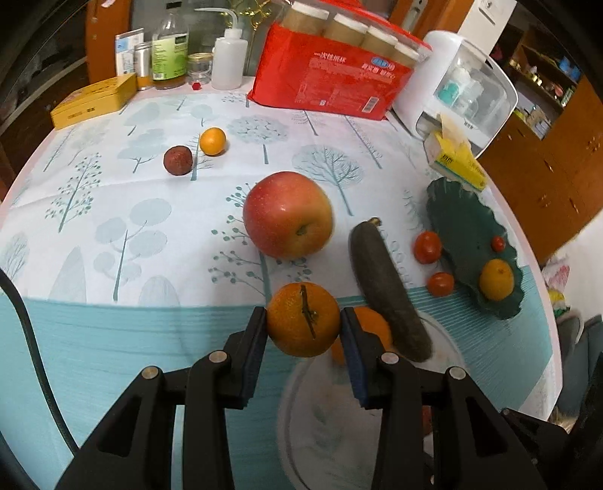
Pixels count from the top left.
What is the direct line distance between the red package located at (x=332, y=81) and the blackened banana located at (x=388, y=290)?
Options: 33.9 centimeters | 63.6 centimeters | 18.1 centimeters
Answer: 33.9 centimeters
For the red package located at (x=332, y=81) and the white tablecloth located at (x=112, y=210), which is farther from the camera?
Options: the white tablecloth | the red package
Answer: the red package
How far is the orange mandarin located at (x=303, y=320) from me, looking through this camera?
Options: 6.0 centimeters | 9.9 centimeters | 16.4 centimeters
Answer: 9.9 centimeters
Estimate the distance from the camera to the dark green dish located at (x=463, y=225).
Options: 29.8 centimeters | 14.4 centimeters
Answer: 29.8 centimeters
Distance from the dark green dish located at (x=463, y=225) to the red-and-yellow apple located at (x=288, y=215)?
Options: 30.4 centimeters | 16.5 centimeters | 56.2 centimeters
Answer: 30.4 centimeters
